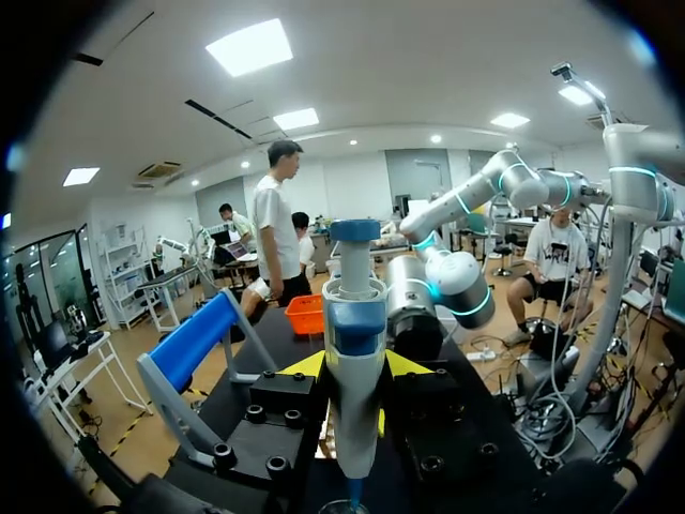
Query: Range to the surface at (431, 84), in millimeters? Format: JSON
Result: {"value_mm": 2004}
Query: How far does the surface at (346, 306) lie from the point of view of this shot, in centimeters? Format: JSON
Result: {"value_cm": 8.1}
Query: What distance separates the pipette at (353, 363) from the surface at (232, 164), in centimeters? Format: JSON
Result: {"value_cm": 504.8}
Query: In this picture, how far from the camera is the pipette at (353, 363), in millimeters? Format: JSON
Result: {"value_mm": 83}
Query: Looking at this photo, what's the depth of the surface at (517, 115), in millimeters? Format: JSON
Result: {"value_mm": 2470}
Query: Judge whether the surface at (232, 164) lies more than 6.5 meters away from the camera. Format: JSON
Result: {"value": false}
